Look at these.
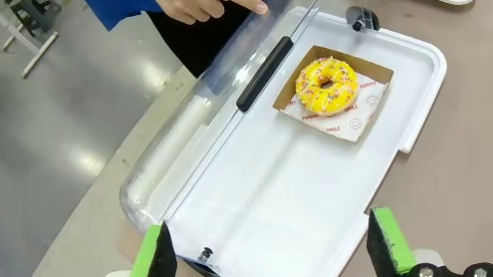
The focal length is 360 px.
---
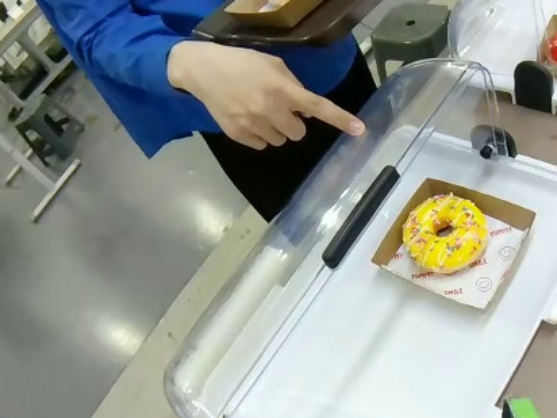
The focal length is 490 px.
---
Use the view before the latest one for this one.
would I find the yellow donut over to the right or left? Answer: Right
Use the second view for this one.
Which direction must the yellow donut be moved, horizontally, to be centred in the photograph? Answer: Left
